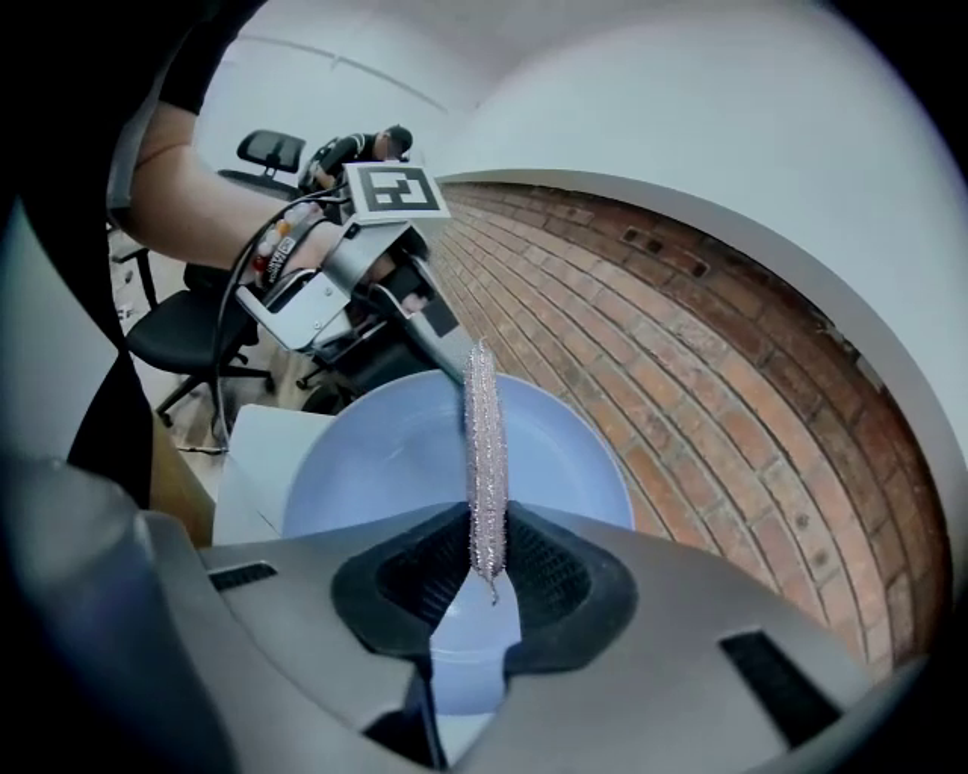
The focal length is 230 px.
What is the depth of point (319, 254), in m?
0.117
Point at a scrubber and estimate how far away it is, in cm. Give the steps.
Position in the image: (484, 454)
Edge pixels: (466, 464), (507, 462)
Span in pixels = √((507 - 466)² + (464 - 462)²) = 41 px
Real span ≈ 2.0 cm
Depth = focal length × real span / span in pixels = 230 × 2.0 / 41 = 11.2 cm
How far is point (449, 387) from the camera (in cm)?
17.8
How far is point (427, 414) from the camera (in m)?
0.175
